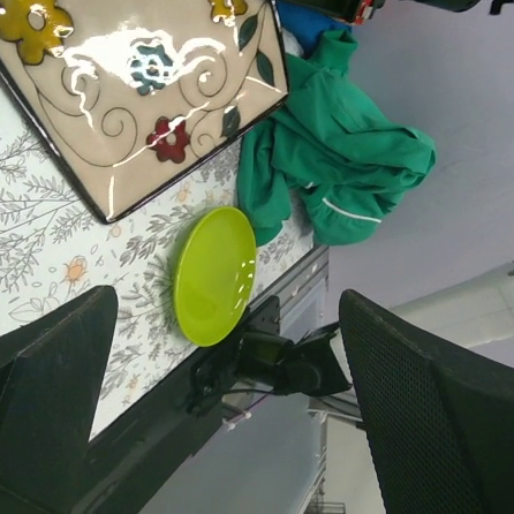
vertically in the picture, does the small lime green plate at (216, 271) go down or up to reach the green cloth at (327, 145)? Format: JSON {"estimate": "up"}
Horizontally in the photo, is the path from the small lime green plate at (216, 271) to the green cloth at (327, 145) to the right or to the left? Format: JSON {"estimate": "right"}
